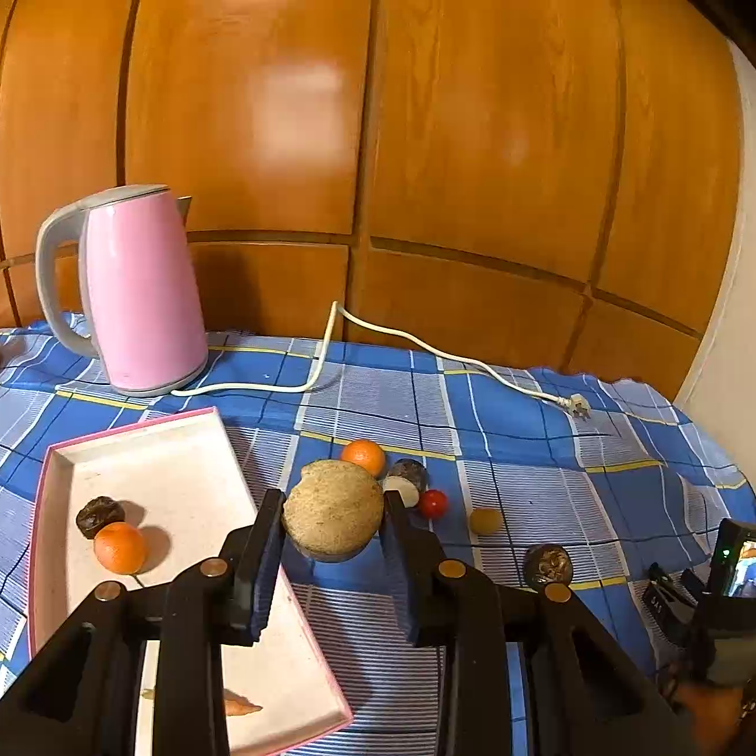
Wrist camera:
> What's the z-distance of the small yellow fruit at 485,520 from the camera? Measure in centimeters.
27.1 centimeters
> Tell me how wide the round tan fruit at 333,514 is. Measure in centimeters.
2.9 centimeters
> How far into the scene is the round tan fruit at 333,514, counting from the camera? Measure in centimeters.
9.9 centimeters
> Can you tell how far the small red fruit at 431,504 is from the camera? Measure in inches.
11.1 inches
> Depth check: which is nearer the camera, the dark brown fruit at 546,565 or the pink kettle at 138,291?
The dark brown fruit
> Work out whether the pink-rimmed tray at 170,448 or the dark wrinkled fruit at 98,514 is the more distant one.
The pink-rimmed tray
